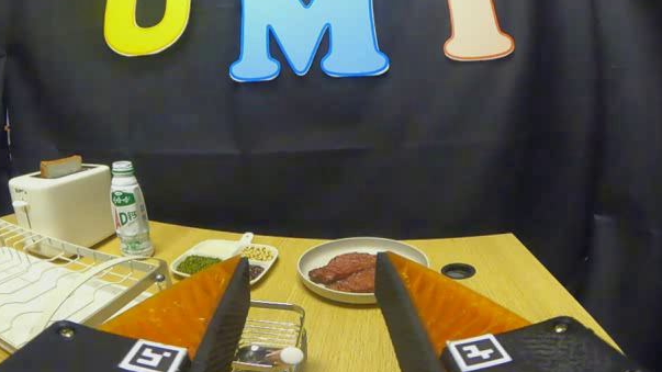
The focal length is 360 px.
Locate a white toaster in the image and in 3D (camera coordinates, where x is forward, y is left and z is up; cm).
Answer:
(64, 202), at (48.5, 44.1, -5.7)

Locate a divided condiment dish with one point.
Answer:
[223, 251]

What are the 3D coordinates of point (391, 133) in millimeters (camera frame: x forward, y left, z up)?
(742, -128, 124)

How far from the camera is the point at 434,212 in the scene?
2.557 ft

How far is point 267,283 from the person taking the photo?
52.8 cm

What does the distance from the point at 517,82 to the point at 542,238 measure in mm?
425

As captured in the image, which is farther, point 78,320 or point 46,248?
point 46,248

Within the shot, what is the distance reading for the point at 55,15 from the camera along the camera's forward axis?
0.70 meters

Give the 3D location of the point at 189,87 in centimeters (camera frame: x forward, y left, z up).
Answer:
(74.0, 32.2, 24.7)

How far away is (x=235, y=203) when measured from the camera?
807 millimetres

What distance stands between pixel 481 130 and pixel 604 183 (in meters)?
0.33

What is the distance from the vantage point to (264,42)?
0.70m

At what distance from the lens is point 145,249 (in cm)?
56.7

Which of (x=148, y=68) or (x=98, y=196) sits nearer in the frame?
(x=98, y=196)

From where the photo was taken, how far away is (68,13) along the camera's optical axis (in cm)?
69.6

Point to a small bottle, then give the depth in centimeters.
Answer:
(132,209), 53.4 centimeters

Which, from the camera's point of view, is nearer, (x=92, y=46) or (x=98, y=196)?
(x=98, y=196)

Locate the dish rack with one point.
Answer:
[24, 269]

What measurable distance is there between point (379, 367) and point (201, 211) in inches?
24.43

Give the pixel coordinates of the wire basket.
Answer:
[265, 356]

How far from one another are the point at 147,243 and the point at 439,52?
2.355ft

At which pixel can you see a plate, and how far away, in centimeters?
[361,297], 44.6 centimeters

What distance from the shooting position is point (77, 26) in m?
0.71
